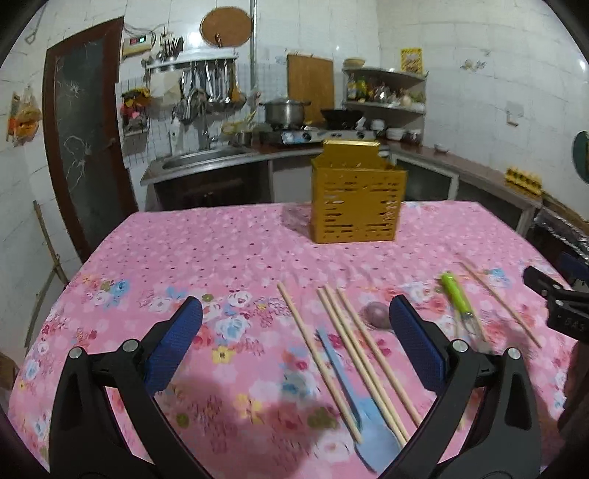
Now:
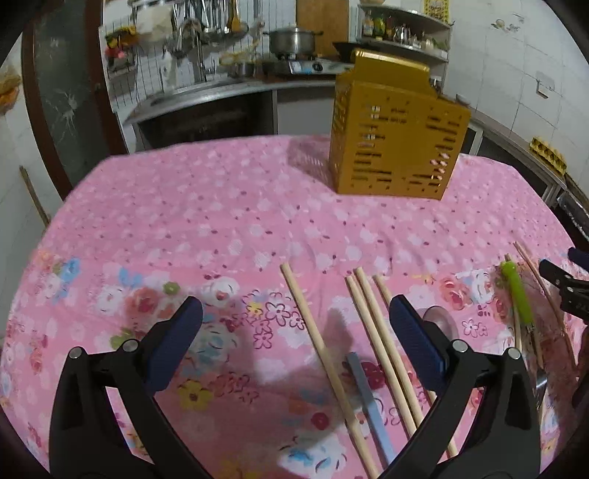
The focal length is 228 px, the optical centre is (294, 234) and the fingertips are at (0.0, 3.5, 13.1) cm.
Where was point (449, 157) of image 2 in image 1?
[393, 208]
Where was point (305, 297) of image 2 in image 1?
[292, 300]
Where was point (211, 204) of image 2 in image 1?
[230, 251]
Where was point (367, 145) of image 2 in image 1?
[331, 208]
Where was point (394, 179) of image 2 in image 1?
[354, 230]
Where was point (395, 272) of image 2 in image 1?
[350, 286]
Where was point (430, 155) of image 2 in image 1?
[379, 209]
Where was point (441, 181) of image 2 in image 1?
[392, 226]
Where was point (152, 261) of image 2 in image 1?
[193, 283]
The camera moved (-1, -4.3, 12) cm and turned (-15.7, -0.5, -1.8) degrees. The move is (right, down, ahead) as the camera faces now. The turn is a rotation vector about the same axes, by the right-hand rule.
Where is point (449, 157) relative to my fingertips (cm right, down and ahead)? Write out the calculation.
In image 1: (393, 208)
Lens distortion: too large to triangulate
Depth ≈ 21.6 cm
Right of the camera ≈ 18.6 cm
Down from the camera ≈ -9.2 cm
From the fingertips = (right, down, depth) - fingertips = (18.6, -9.2, 21.6) - (0.0, 3.5, 13.1) = (18.6, -12.7, 8.5) cm
Between the fingers? no
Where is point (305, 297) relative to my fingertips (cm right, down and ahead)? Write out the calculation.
In image 1: (292, 300)
Lens distortion: small
Without the rotation = (292, 300) rotated by (15.7, 0.5, 1.8) degrees = (293, 236)
Parallax in y = 236 - 297 = -61 px
Pixels from centre = 236 - 234 = 2 px
Depth = (focal length * move down - pixels from centre * move ahead) / parallax = (228 * (-4.3) - 2 * 12) / (-61) = (-980.4 - 24) / (-61) = -1004.4 / (-61) = 16.5 cm
Right of the camera = (x - centre x) * depth / focal length = (305 - 294) * 16.5 / 228 = 0.8 cm
Down from the camera = (y - centre y) * depth / focal length = (297 - 234) * 16.5 / 228 = 4.6 cm
From the fingertips = (right, down, depth) - fingertips = (0.8, 4.6, 16.5) - (0.0, 3.5, 13.1) = (0.8, 1.1, 3.4) cm
Between the fingers? no
